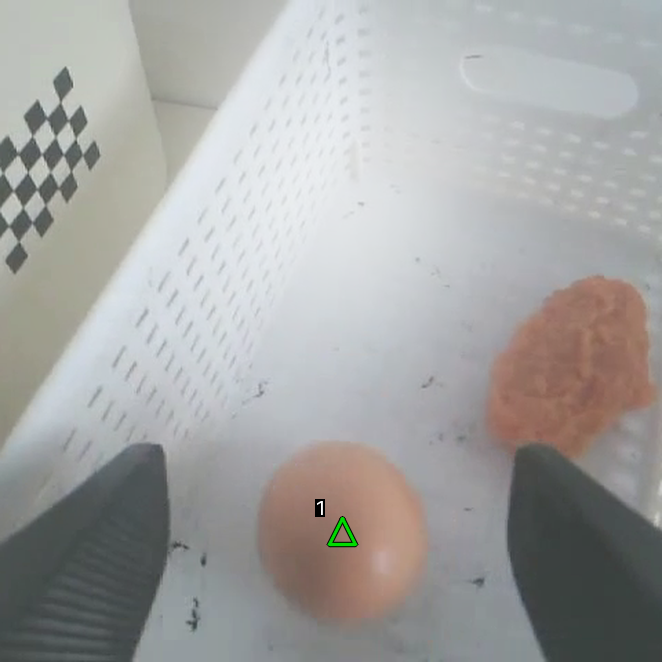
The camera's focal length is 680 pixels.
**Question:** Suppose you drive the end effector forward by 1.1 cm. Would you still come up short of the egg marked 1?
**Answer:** yes

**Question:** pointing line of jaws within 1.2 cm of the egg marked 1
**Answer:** no

